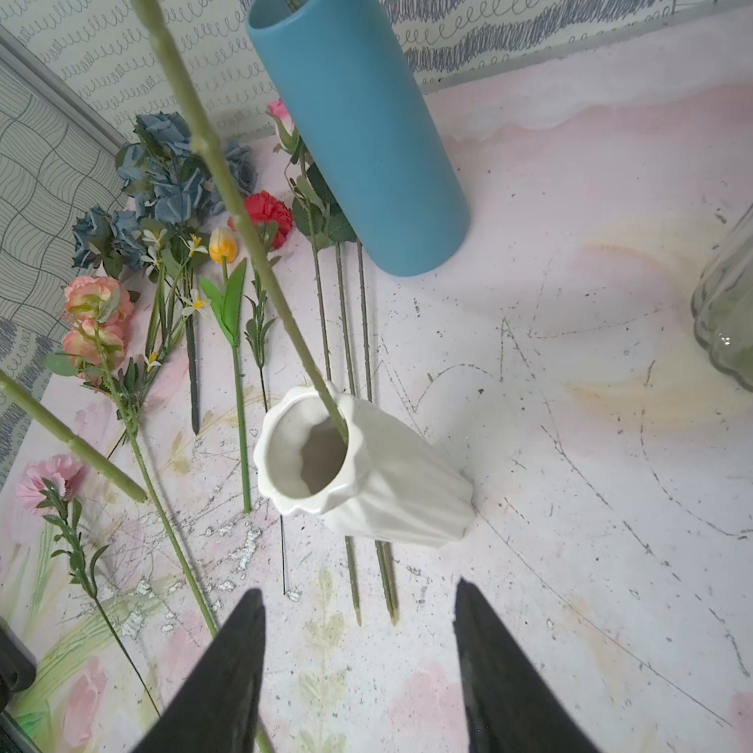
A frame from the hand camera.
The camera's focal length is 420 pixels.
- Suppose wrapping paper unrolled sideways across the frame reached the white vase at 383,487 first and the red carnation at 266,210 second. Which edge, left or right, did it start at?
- right
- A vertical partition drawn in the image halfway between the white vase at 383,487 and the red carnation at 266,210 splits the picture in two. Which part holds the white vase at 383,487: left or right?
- right
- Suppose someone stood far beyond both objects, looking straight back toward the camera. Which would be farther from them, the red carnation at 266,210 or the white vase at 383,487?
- the white vase
